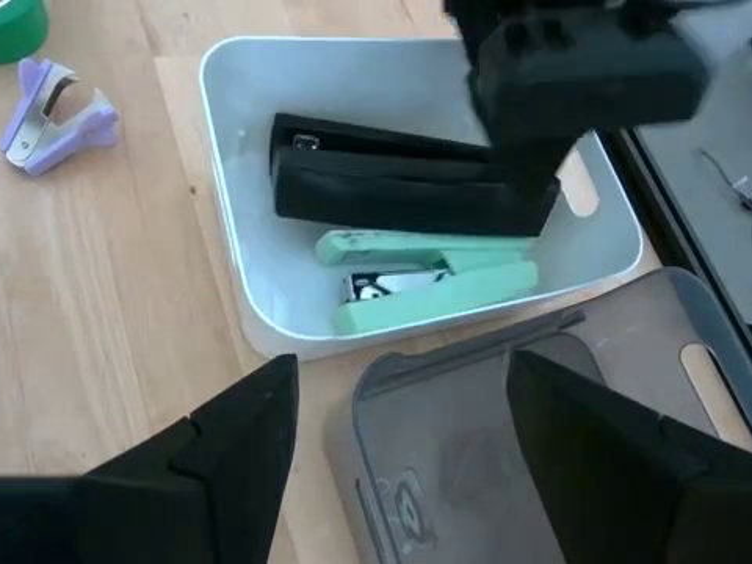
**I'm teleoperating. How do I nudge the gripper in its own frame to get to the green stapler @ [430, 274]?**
Right 0.028 m, down 0.031 m, forward 0.149 m

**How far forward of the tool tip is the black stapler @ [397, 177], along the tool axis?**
About 0.161 m

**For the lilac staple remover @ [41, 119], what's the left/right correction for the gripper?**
Left 0.165 m

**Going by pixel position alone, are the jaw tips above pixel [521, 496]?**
Yes

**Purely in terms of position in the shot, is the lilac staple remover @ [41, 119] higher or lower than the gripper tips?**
Higher

